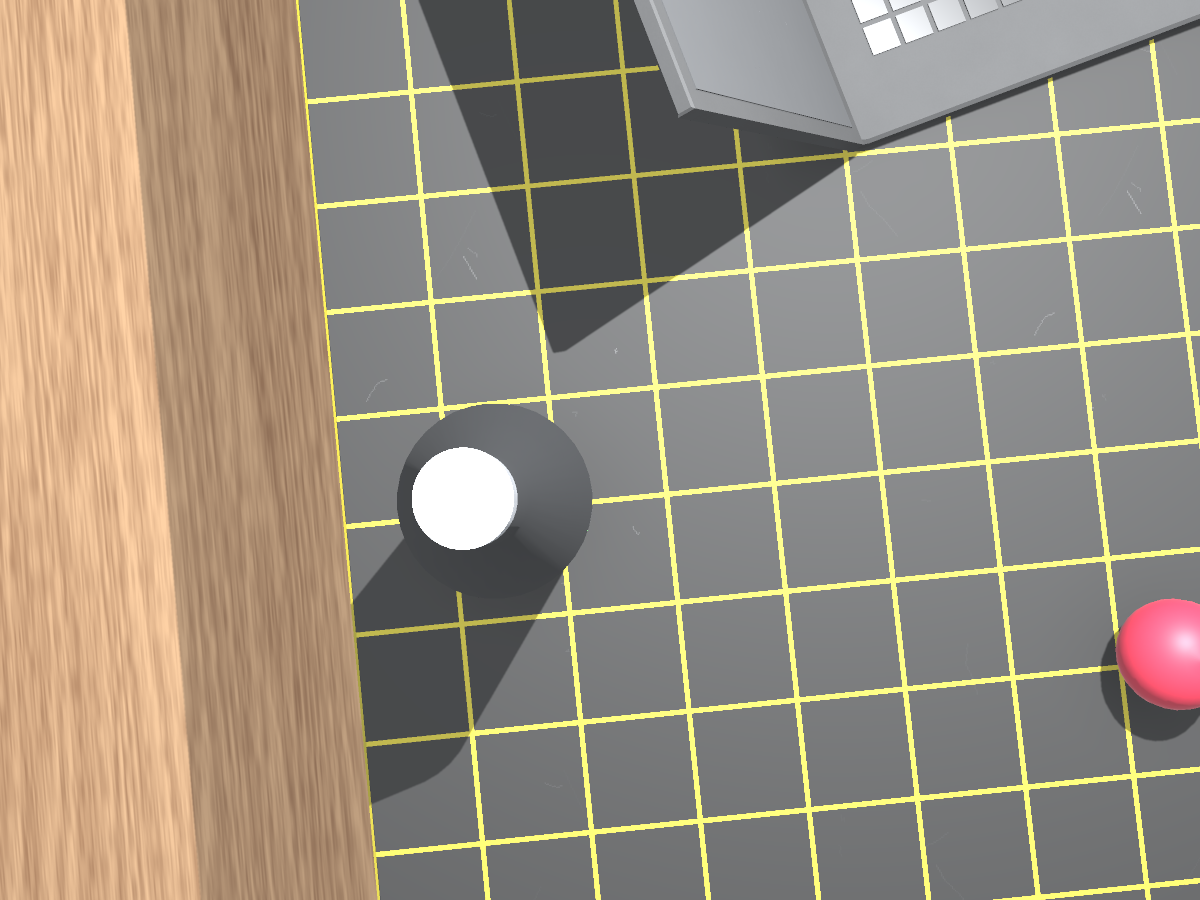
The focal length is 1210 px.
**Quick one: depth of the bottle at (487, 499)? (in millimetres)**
354 mm

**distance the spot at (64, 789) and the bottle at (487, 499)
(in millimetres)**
1345 mm

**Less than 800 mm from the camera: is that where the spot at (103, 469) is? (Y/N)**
N

